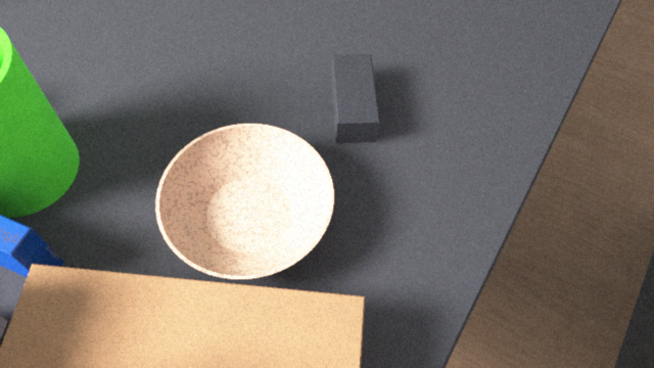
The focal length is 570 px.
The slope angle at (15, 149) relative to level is 90°.
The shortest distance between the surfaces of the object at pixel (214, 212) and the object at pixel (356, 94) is 2.9 centimetres.
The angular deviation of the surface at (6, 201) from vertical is 0°.
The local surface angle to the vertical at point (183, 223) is 49°.
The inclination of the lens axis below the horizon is 60°.
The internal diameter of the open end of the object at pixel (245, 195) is 10.5 centimetres.
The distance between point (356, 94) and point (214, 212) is 12.7 centimetres.
